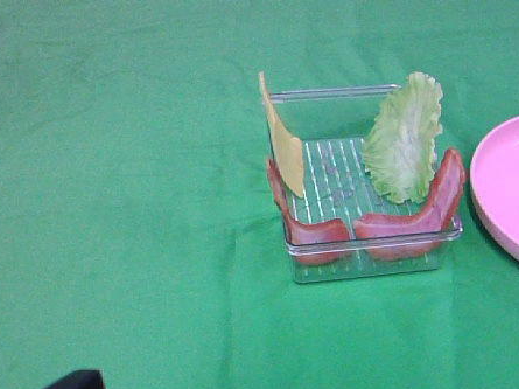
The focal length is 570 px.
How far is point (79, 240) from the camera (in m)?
0.466
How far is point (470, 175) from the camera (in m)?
0.495
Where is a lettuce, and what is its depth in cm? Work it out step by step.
Pixel: (400, 140)
Opposite edges: (391, 200), (414, 73)
Size in the image = sqrt((414 - 391)^2 + (200 - 73)^2) = 129 px
Real size: about 10.9 cm
Distance from the camera = focal length * real size / size in the image = 570 * 10.9 / 129 = 48.2 cm
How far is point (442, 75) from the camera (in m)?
0.643
